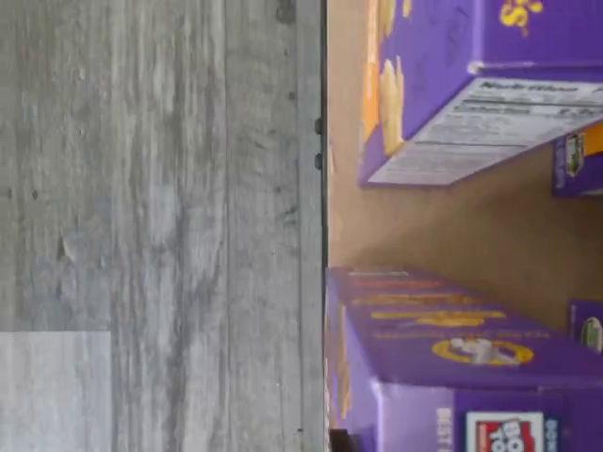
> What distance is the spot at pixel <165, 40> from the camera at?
I'd say 14.8 inches.
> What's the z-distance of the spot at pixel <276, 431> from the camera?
14.7 inches, roughly.
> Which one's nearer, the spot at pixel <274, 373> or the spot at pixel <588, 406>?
The closer one is the spot at pixel <588, 406>.
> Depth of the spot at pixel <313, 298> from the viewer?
Close to 14.8 inches.
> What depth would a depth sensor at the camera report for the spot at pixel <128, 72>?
Looks like 14.7 inches.
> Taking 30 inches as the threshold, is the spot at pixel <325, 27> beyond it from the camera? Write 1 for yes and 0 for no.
0
